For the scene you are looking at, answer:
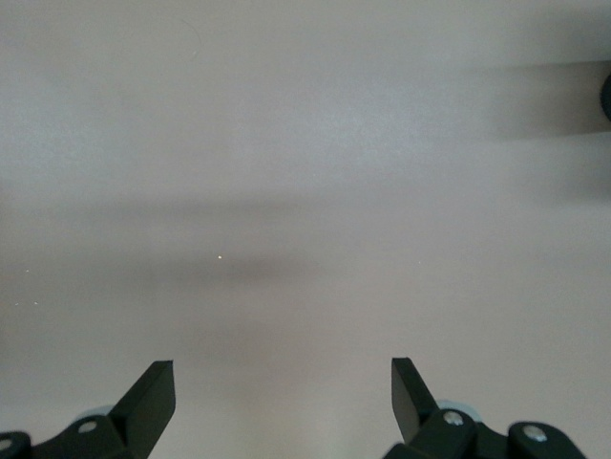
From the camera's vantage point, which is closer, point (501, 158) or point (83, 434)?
point (83, 434)

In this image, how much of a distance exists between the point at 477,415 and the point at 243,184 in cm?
54.6

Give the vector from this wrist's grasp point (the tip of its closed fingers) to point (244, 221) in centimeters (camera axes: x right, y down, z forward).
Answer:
(-8.6, -7.5, 40.5)

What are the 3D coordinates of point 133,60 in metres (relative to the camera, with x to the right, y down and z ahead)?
(-0.252, -0.245, 0.527)

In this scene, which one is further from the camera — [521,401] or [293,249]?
[521,401]

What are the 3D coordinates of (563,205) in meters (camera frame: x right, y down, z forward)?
(0.390, -0.039, 0.558)

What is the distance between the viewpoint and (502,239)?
569mm

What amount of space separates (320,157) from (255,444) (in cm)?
50.3

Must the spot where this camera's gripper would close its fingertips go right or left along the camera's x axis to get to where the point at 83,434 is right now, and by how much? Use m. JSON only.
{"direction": "left", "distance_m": 0.050}

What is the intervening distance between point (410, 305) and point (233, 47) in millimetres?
471

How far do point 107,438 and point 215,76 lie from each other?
0.520m

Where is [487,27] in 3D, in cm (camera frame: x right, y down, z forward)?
(25.1, -28.5, 51.3)

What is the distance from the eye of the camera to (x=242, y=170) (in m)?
0.555

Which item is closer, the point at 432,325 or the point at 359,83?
the point at 359,83

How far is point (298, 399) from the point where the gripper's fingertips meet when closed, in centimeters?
51.3

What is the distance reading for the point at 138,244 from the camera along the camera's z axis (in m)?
0.578

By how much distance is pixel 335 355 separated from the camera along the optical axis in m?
0.609

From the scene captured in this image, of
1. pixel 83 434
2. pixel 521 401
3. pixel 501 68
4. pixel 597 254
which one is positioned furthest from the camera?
pixel 521 401

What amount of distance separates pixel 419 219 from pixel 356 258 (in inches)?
4.47

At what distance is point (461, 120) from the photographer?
53.7 centimetres

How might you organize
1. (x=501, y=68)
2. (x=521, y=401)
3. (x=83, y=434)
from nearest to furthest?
(x=83, y=434) → (x=501, y=68) → (x=521, y=401)

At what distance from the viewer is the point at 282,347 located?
0.607 metres

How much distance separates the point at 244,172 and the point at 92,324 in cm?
35.9

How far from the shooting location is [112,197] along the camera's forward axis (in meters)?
0.565

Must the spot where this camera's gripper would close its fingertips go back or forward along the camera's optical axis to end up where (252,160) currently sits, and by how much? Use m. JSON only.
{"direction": "forward", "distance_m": 0.388}

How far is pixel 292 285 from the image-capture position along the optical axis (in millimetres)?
587

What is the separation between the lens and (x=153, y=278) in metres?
0.588
